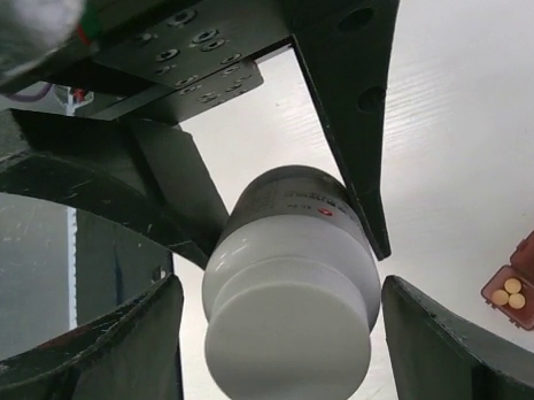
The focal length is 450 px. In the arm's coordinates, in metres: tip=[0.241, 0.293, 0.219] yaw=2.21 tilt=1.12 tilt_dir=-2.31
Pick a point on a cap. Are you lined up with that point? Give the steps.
Cap: pixel (287, 341)
Where the gripper would land if lowered straight down: (282, 286)
Gap right in the picture ≈ 0.018 m
Gap up in the picture ≈ -0.016 m
Picture right, in the arm's axes = (cos(yaw), sin(yaw)) = (cos(2.21), sin(2.21)) = (-0.597, 0.803)
Picture up, in the arm's axes = (-sin(yaw), cos(yaw)) = (-0.803, -0.597)
Move = gap right * picture right + gap up * picture up = 0.018 * (-0.597, 0.803) + (-0.016) * (-0.803, -0.597) = (0.002, 0.024) m
Target = tip + move = (0.241, 0.293) + (0.002, 0.024) = (0.243, 0.317) m
Length of the move = sqrt(0.002^2 + 0.024^2) = 0.024 m
Lined up (within 0.02 m)? 0.024 >= 0.02, so no
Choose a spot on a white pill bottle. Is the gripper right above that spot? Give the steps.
White pill bottle: pixel (292, 284)
Where the gripper would land if lowered straight down: (282, 286)
Gap right in the picture ≈ 0.022 m
Gap up in the picture ≈ -0.004 m
Picture right, in the arm's axes = (cos(yaw), sin(yaw)) = (cos(2.21), sin(2.21)) = (-0.597, 0.803)
Picture up, in the arm's axes = (-sin(yaw), cos(yaw)) = (-0.803, -0.597)
Move = gap right * picture right + gap up * picture up = 0.022 * (-0.597, 0.803) + (-0.004) * (-0.803, -0.597) = (-0.010, 0.020) m
Target = tip + move = (0.241, 0.293) + (-0.010, 0.020) = (0.231, 0.313) m
Length of the move = sqrt((-0.010)^2 + 0.020^2) = 0.022 m
Lined up (within 0.02 m)? 0.022 >= 0.02, so no
